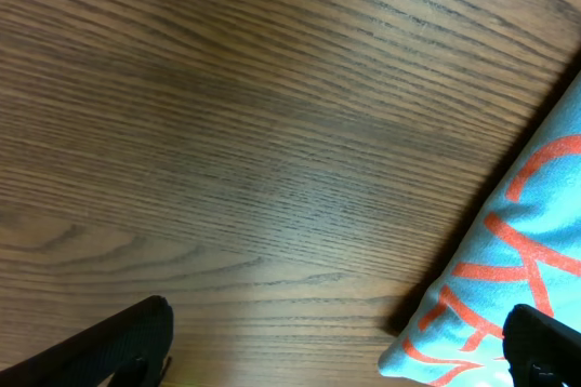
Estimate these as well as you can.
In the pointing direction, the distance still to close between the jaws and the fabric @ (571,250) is 7.2 cm.
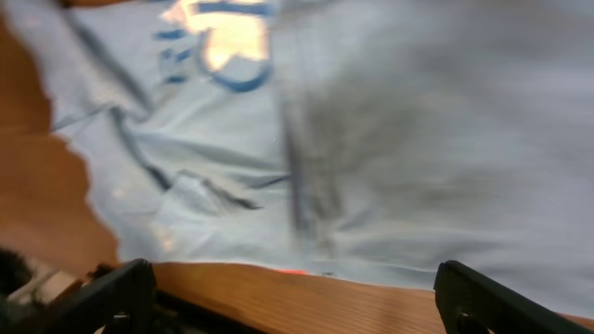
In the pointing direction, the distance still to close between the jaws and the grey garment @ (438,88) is 9.8 cm.
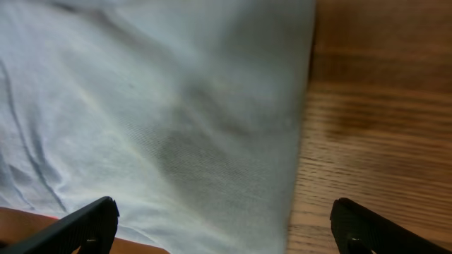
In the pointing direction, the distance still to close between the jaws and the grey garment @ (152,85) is 6.1 cm.
